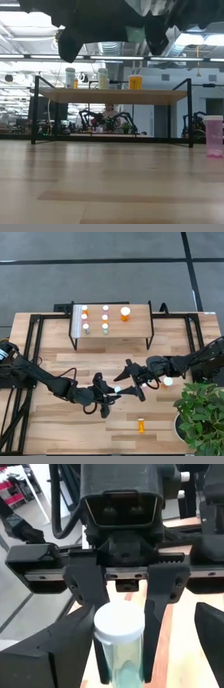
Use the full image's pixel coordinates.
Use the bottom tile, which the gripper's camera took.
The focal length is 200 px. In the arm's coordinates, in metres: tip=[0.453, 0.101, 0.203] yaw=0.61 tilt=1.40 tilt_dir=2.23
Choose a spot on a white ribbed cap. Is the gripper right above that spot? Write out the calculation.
White ribbed cap: pixel (119, 621)
Spot straight below the gripper: (146, 610)
Offset right in the picture ≈ -0.014 m
Offset up in the picture ≈ -0.010 m
Picture right, in the arm's axes = (cos(yaw), sin(yaw)) = (cos(0.61), sin(0.61)) = (0.820, 0.573)
Picture up, in the arm's axes = (-sin(yaw), cos(yaw)) = (-0.573, 0.820)
Move = offset right × picture right + offset up × picture up = -0.014 × (0.820, 0.573) + (-0.010) × (-0.573, 0.820) = (-0.006, -0.016) m
Goal = tip + move = (0.453, 0.101) + (-0.006, -0.016) = (0.447, 0.085) m
Distance to move = √((-0.006)² + (-0.016)²) = 0.017 m
Lined up (within 0.02 m)? 0.017 < 0.02, so yes
